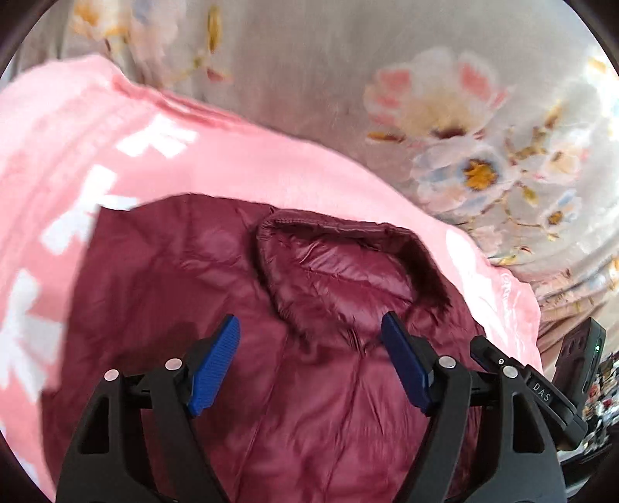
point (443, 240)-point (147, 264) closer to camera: point (147, 264)
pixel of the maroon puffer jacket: (309, 368)
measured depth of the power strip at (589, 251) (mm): Not found
